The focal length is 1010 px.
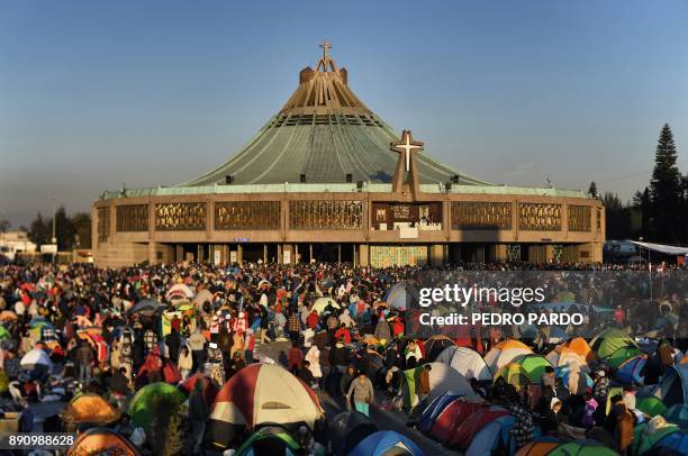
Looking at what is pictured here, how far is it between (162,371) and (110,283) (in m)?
18.2

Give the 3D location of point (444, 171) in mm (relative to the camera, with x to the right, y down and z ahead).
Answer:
(7370, -4158, 73625)

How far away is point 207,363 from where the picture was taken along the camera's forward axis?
17.0m

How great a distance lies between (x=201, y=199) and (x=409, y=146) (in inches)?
557

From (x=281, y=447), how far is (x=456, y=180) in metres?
57.8

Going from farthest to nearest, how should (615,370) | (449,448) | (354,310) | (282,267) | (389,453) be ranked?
1. (282,267)
2. (354,310)
3. (615,370)
4. (449,448)
5. (389,453)

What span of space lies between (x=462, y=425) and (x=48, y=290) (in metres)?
19.2

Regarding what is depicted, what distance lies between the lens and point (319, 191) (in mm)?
64625

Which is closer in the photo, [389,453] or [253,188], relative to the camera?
[389,453]

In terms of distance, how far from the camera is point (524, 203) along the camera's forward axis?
2640 inches

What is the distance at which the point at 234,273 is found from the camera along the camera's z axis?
39.8m

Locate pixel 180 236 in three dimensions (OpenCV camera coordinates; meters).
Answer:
(-10.84, 0.56, 66.62)

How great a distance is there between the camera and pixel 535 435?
12.4m

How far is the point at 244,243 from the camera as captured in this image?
6656cm

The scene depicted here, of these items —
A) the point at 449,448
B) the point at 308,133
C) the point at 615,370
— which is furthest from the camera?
the point at 308,133

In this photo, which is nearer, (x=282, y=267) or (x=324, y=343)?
(x=324, y=343)

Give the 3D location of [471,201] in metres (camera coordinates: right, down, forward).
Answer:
(8.34, -1.73, 65.69)

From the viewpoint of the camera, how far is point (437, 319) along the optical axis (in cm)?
2075

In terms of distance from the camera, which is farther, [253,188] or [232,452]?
[253,188]

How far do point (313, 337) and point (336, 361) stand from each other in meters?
3.42

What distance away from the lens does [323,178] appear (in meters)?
70.0

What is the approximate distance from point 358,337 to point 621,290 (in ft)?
32.1

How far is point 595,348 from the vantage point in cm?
1944
